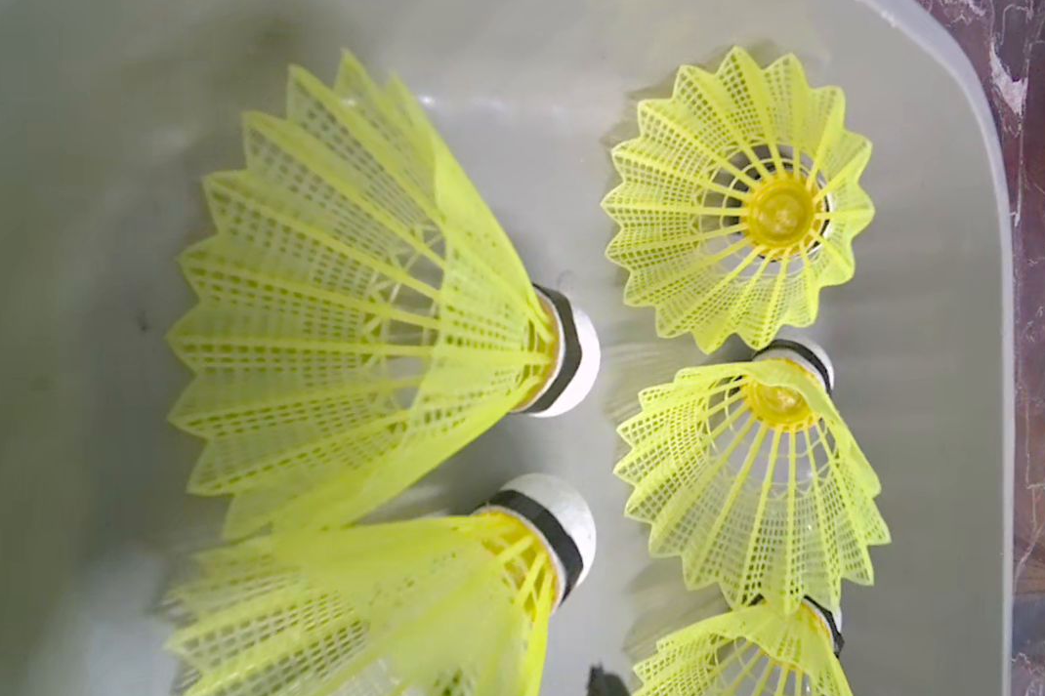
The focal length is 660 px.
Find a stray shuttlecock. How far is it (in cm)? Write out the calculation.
Position in the image: (745, 470)
Endpoints: (643, 521), (863, 456)
Size in the image = √((863 − 643)² + (521 − 456)²) = 229 px
Physical size ≈ 5.9 cm
Distance = focal length × physical size ÷ size in the image = 660 × 5.9 ÷ 229 = 17.0 cm
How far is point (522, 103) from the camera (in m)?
0.149
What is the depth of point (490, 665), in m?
0.091
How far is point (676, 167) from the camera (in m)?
0.175
